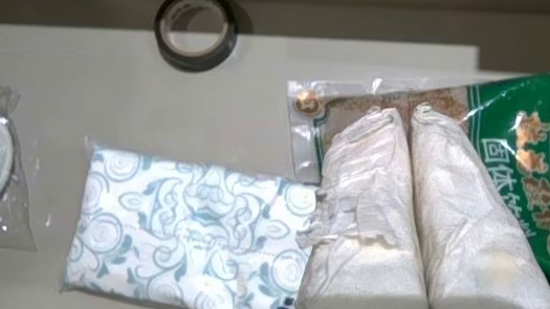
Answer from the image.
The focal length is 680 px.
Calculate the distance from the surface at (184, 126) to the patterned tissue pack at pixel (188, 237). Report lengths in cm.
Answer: 10.3cm.
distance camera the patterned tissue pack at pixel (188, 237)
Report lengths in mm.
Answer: 472mm.
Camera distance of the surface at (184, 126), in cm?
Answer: 53.8cm.
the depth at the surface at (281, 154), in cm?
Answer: 52.1cm.
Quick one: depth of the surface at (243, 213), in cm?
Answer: 47.0cm.
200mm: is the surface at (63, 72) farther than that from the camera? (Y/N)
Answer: Y.
